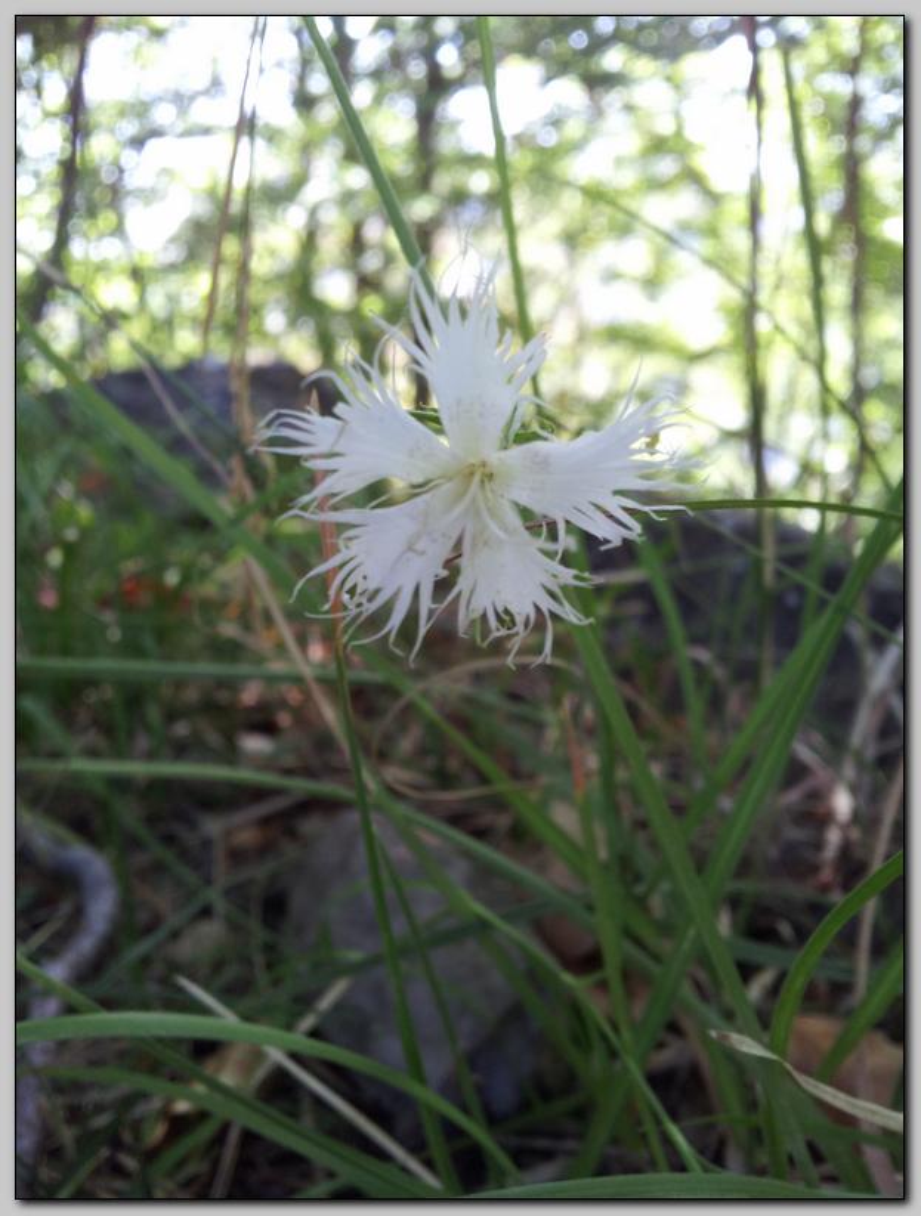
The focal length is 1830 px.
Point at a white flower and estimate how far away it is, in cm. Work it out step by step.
Location: (464, 479)
Endpoints: (260, 446), (657, 509)
Size in pixels = sqrt((657 - 260)^2 + (509 - 446)^2) = 402 px
True size: about 3.8 cm
Depth = focal length * true size / size in pixels = 1830 * 3.8 / 402 = 17.3 cm
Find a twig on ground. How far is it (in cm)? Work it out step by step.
Location: (58, 969)
Endpoints: (19, 1197), (82, 845)
Size in pixels = sqrt((82 - 19)^2 + (1197 - 845)^2) = 358 px
True size: about 5.6 cm
Depth = focal length * true size / size in pixels = 1830 * 5.6 / 358 = 28.6 cm
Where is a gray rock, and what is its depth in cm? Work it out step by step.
Location: (454, 965)
Endpoints: (324, 823), (501, 1116)
Size in pixels = sqrt((501 - 324)^2 + (1116 - 823)^2) = 342 px
True size: about 5.1 cm
Depth = focal length * true size / size in pixels = 1830 * 5.1 / 342 = 27.3 cm
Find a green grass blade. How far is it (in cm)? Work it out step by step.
Location: (238, 1033)
Endpoints: (21, 1024), (491, 1139)
Size in pixels = sqrt((491 - 21)^2 + (1139 - 1024)^2) = 484 px
True size: about 5.0 cm
Depth = focal length * true size / size in pixels = 1830 * 5.0 / 484 = 18.9 cm
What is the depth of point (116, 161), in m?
0.363
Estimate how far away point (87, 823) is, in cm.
32.7
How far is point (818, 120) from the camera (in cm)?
34.7
